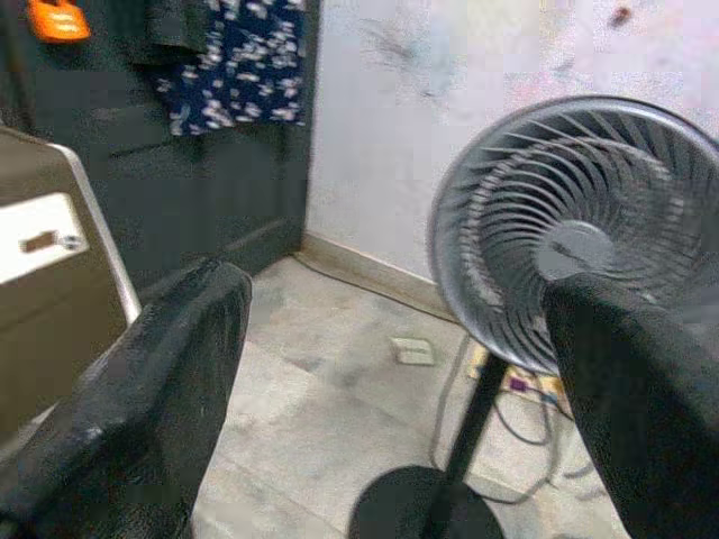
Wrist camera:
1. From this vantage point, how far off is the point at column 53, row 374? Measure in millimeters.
372 mm
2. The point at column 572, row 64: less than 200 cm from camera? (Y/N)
Y
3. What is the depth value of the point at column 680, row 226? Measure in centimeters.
36.7 cm
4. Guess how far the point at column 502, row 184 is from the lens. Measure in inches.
16.2 in
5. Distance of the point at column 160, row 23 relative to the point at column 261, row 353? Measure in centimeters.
74.1 cm
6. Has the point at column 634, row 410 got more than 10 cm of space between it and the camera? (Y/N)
N
